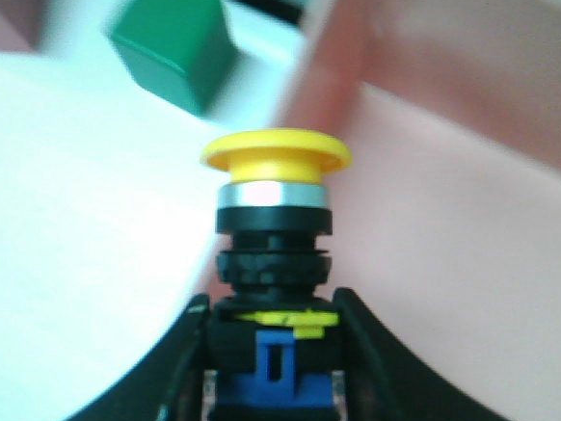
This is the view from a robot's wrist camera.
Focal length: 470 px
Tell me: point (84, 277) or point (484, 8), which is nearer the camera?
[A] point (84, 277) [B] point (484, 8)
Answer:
B
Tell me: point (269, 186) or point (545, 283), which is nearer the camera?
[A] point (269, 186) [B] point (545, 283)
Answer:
A
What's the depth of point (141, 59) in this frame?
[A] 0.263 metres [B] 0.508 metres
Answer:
A
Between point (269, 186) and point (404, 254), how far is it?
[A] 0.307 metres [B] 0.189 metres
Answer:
B
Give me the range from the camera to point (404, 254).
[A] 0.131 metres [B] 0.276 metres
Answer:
B
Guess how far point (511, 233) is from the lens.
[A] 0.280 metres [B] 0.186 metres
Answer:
A
